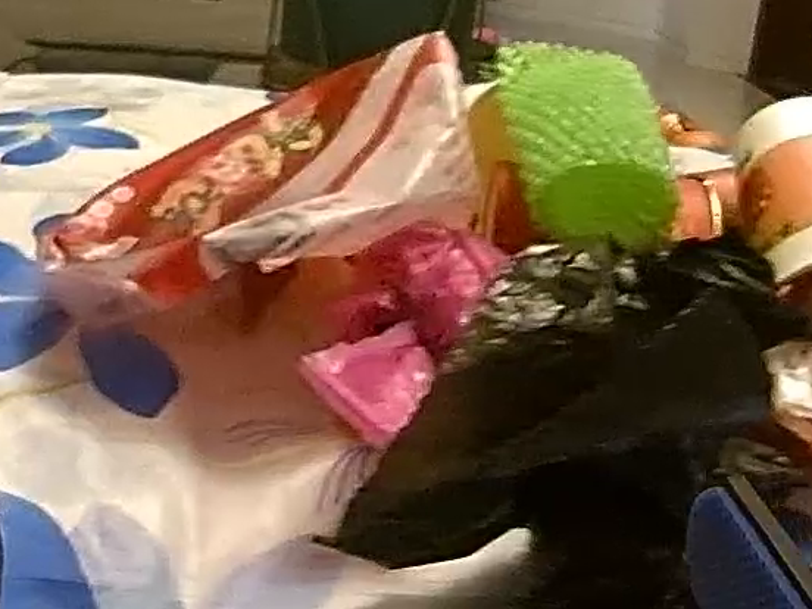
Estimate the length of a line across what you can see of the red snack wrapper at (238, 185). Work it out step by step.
Physical size ≈ 13.9 cm
Opposite edges: (46, 237), (466, 124)
Size in the image = √((466 − 46)² + (237 − 124)²) = 435 px
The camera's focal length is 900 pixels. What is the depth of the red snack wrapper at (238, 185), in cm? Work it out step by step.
Depth = focal length × physical size / size in the image = 900 × 13.9 / 435 = 28.8 cm
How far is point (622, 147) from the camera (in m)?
0.276
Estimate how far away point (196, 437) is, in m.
0.247
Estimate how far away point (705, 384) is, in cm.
14.0
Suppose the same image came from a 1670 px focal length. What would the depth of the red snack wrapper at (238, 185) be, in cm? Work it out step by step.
Depth = focal length × physical size / size in the image = 1670 × 13.9 / 435 = 53.4 cm
